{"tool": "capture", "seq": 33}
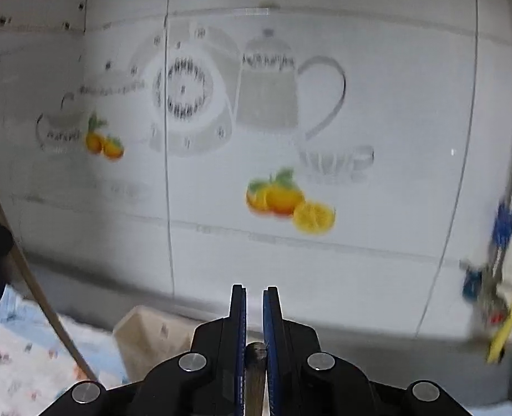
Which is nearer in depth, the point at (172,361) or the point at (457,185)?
The point at (172,361).
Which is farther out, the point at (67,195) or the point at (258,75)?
The point at (67,195).
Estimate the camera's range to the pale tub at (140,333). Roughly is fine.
Roughly 37 cm.
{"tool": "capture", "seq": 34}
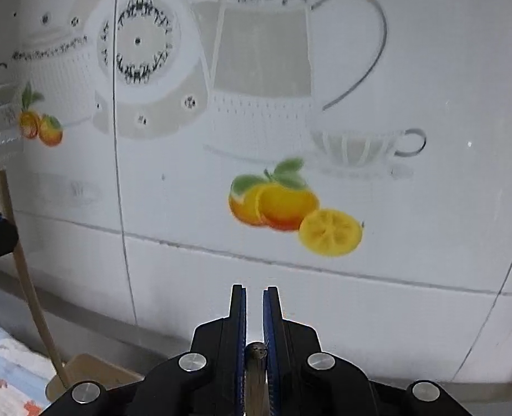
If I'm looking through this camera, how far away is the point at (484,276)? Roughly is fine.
Roughly 22 cm.
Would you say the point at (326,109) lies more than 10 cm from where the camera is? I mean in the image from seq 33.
Yep.
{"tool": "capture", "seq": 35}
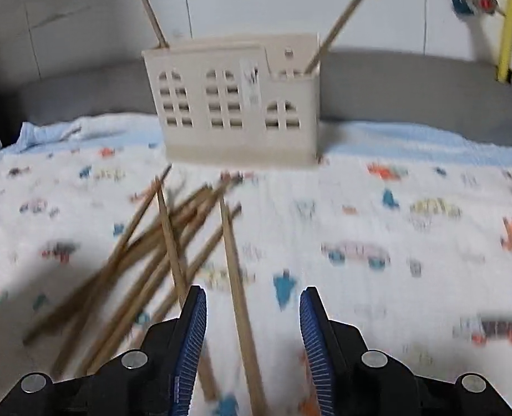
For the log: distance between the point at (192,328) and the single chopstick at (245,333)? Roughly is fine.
Roughly 13 cm.
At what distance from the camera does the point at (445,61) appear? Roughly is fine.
Roughly 37 cm.
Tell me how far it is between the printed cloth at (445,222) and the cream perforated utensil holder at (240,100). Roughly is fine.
Roughly 24 cm.
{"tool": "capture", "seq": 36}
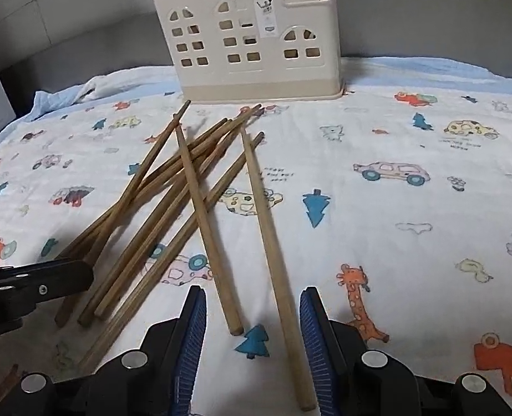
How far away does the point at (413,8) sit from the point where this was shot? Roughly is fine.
Roughly 35 cm.
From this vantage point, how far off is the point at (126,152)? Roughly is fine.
Roughly 33 cm.
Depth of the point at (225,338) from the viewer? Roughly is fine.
Roughly 16 cm.
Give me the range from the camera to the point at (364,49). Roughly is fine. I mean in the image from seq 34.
Roughly 19 cm.
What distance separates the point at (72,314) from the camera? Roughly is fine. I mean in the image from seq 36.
Roughly 18 cm.
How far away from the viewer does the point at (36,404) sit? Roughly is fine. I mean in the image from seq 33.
Roughly 34 cm.
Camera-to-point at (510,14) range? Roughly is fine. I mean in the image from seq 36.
Roughly 30 cm.
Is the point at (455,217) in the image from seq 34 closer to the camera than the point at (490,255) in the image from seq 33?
Yep.
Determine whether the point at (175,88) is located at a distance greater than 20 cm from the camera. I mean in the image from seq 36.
Yep.
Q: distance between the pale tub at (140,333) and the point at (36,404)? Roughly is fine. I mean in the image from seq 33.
Roughly 21 cm.
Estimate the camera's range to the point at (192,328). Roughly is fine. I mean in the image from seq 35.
Roughly 10 cm.
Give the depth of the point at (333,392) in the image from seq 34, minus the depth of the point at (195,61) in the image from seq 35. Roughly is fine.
-26 cm.
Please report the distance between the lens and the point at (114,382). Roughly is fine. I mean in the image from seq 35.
Roughly 7 cm.
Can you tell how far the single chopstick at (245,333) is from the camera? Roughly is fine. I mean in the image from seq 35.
Roughly 21 cm.
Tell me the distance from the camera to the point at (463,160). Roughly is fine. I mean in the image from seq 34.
Roughly 20 cm.
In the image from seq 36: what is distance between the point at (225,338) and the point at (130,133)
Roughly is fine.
Roughly 28 cm.
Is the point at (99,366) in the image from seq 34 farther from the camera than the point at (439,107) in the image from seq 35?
Nope.
